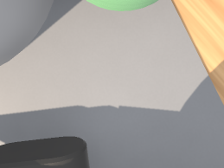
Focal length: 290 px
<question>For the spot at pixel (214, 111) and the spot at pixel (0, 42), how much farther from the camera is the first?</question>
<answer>3.5 centimeters</answer>
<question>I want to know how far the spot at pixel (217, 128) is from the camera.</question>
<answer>11.0 centimeters</answer>
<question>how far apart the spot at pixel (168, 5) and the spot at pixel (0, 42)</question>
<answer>6.1 centimeters</answer>
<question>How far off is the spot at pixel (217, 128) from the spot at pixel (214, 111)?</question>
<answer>0.6 centimeters</answer>
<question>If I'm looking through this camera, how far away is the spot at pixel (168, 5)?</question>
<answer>10.4 centimeters</answer>
